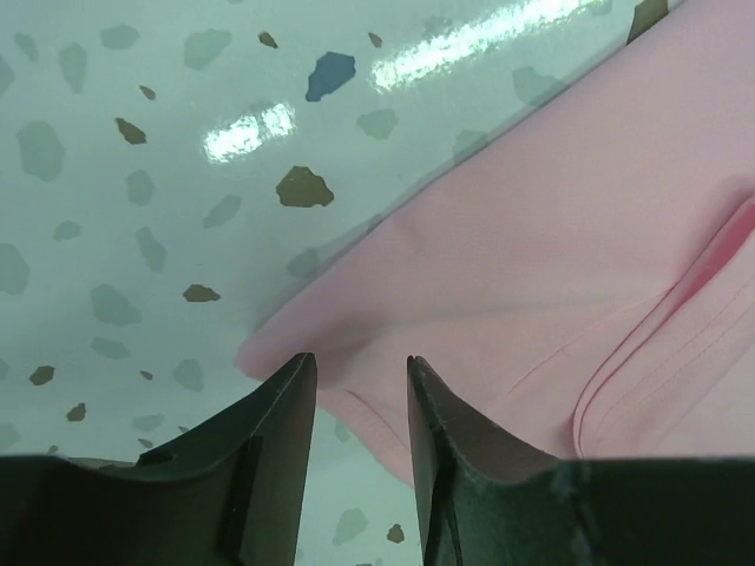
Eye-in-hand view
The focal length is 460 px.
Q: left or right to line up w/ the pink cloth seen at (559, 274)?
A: right
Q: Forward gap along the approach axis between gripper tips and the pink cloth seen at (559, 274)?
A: 1.8 inches
